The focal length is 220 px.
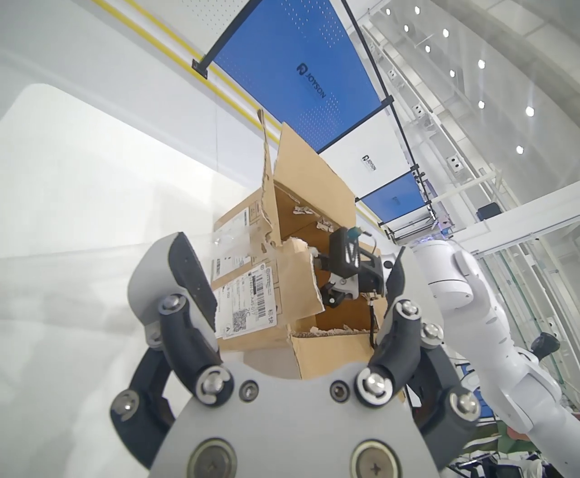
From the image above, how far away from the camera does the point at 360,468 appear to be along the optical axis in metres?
0.044

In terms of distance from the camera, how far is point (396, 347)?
0.228ft

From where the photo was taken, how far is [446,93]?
211.26 inches

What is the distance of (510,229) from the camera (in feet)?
14.659

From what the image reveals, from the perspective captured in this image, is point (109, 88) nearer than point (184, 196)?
No

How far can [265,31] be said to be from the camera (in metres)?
1.549

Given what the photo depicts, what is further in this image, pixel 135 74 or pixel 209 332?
pixel 135 74

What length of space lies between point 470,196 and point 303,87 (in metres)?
5.744

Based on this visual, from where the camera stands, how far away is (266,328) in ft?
0.849

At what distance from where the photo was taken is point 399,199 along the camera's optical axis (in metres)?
4.052

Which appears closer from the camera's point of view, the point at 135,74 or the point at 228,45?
the point at 135,74

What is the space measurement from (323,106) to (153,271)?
2.547 metres

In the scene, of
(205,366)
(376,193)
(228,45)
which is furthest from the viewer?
(376,193)

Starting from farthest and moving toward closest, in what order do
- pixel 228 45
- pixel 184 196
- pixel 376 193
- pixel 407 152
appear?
pixel 376 193 → pixel 407 152 → pixel 228 45 → pixel 184 196

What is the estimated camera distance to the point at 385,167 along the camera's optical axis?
316.6cm

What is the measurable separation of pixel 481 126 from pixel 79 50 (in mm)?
7347

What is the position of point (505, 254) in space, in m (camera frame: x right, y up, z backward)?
(5.754, -0.412, -5.598)

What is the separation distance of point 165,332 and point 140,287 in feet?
0.075

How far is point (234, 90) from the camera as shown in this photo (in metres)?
1.980

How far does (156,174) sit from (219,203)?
0.128 m

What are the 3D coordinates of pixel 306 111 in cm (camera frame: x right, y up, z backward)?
(11.9, 133.5, -221.3)

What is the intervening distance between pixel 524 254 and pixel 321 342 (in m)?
7.797

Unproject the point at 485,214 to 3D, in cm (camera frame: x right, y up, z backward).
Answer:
(466.0, 61.8, -506.0)
